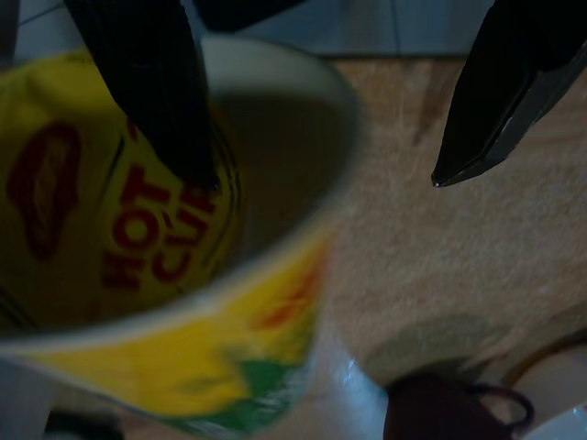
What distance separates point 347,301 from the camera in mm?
212

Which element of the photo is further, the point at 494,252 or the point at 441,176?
the point at 494,252

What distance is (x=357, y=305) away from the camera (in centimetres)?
21.7

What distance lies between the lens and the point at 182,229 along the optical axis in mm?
111

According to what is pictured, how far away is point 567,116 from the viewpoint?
0.163 metres

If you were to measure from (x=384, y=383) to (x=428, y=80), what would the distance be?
9.76 inches

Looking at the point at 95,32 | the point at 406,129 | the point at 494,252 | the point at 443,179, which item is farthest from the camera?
the point at 494,252

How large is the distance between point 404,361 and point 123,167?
0.253 metres

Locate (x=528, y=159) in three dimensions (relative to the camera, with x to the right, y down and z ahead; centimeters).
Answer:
(11.3, -3.2, 17.4)

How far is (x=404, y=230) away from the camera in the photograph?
18.5 cm

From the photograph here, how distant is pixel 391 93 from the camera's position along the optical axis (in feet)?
0.445

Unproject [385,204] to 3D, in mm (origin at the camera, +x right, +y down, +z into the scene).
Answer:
(43, -10, 171)

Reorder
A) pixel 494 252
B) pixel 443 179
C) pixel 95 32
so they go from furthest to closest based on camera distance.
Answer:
pixel 494 252 > pixel 443 179 > pixel 95 32

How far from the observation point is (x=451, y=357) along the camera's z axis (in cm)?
29.8

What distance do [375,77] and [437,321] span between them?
186 mm

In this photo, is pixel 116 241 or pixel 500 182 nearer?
pixel 116 241

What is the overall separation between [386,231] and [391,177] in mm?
32

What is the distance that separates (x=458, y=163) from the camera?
96 millimetres

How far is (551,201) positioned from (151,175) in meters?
0.206

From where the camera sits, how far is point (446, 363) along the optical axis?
0.992 ft

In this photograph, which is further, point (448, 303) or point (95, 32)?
point (448, 303)

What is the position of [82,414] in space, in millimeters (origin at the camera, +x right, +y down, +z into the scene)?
(-135, 120, 229)

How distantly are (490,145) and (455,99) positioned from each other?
2.1 centimetres
